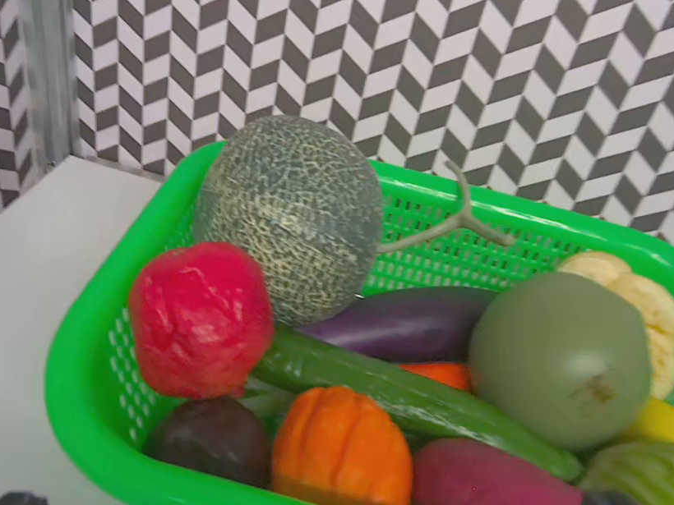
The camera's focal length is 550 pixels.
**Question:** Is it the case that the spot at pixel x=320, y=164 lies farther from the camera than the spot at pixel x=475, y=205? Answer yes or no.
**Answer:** No

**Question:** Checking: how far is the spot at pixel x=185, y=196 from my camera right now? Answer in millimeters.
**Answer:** About 339 mm

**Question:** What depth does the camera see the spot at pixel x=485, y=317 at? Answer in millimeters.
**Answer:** About 375 mm

